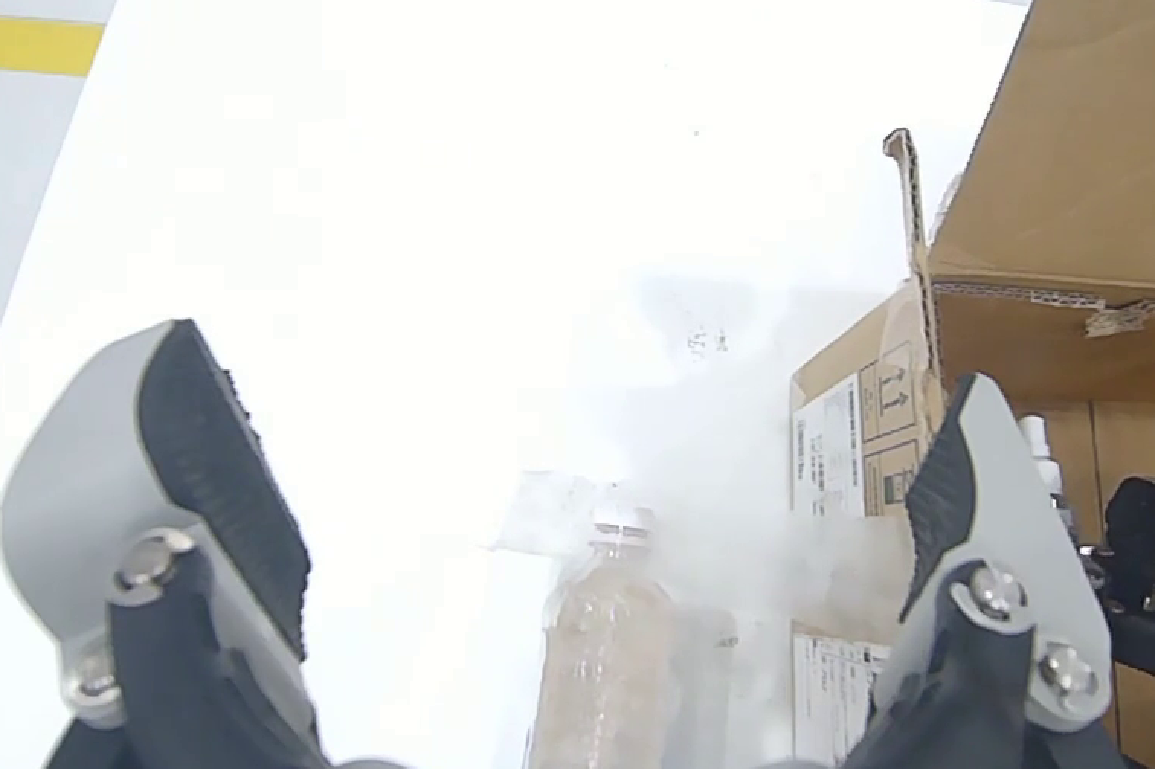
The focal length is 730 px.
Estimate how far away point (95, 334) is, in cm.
41.1
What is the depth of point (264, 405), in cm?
40.7
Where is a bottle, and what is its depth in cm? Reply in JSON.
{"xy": [604, 710], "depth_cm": 34.2}
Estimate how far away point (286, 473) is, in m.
0.397
